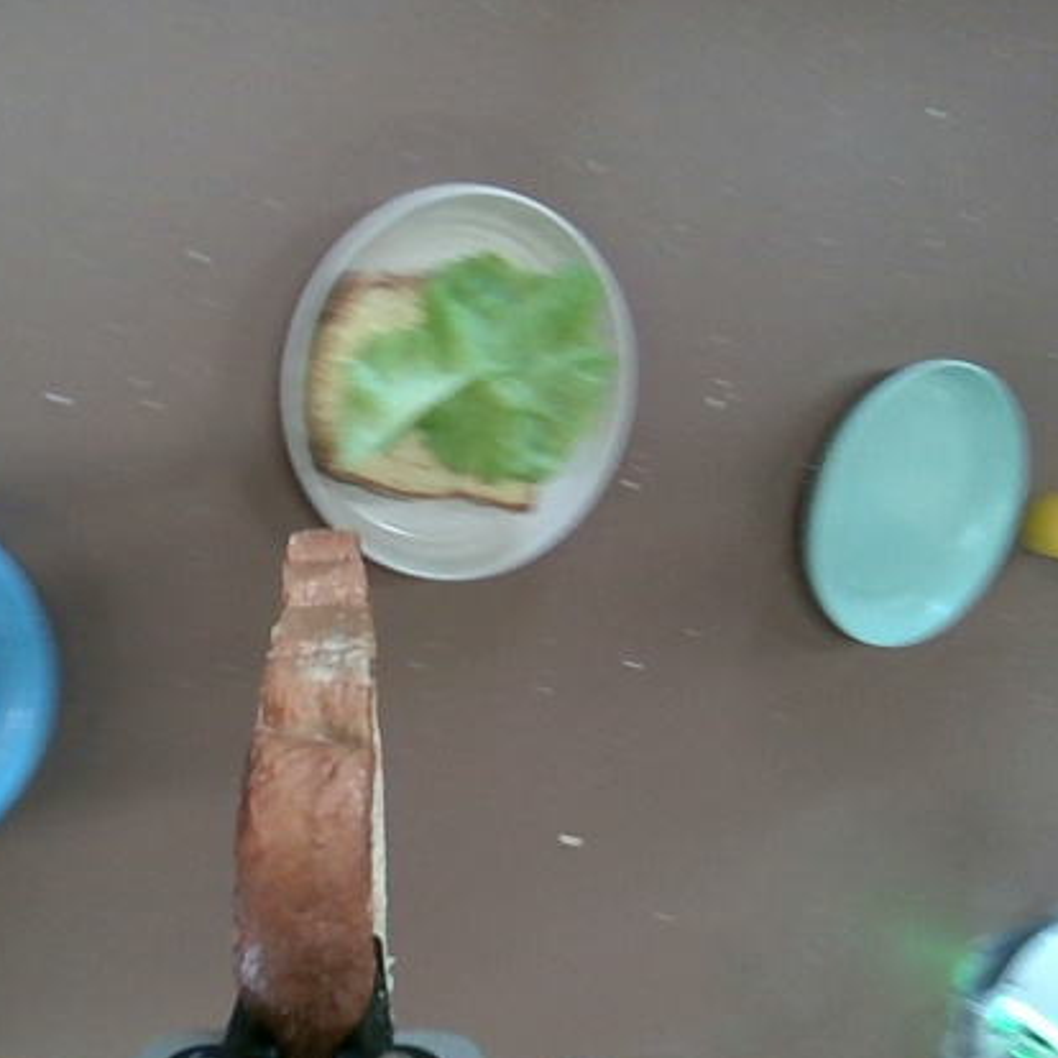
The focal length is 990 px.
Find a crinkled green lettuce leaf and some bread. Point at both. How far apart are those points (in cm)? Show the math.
Crinkled green lettuce leaf: pixel (502, 376), depth ~ 51.6 cm
Bread: pixel (369, 305), depth ~ 48.0 cm
Offset across the image ~ 7.4 cm
Depth offset = 51.6 - 48.0 = 3.6 cm
Distance = sqrt(offset across the image**2 + depth offset**2) = sqrt(7.4**2 + 3.6**2) = 8.2 cm
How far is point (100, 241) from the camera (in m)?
0.44
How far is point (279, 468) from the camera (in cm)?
50.7
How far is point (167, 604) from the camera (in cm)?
50.2
